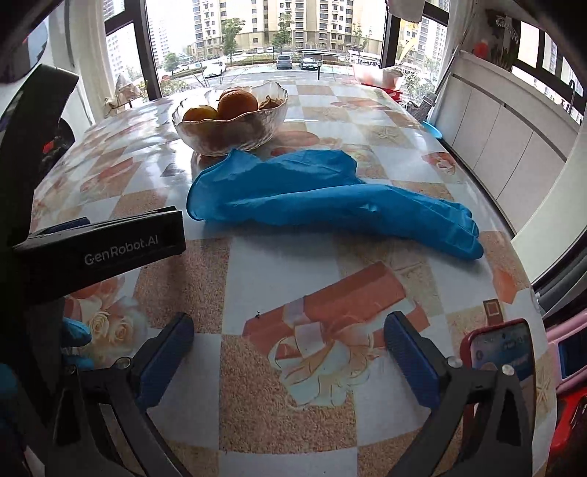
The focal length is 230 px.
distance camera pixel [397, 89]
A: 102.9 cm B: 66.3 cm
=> A
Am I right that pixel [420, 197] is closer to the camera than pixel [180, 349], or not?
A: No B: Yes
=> A
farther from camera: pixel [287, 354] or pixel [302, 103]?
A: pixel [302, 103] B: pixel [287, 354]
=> A
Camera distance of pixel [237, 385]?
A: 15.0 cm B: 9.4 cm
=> B
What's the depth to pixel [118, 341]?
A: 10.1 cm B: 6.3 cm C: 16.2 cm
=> A
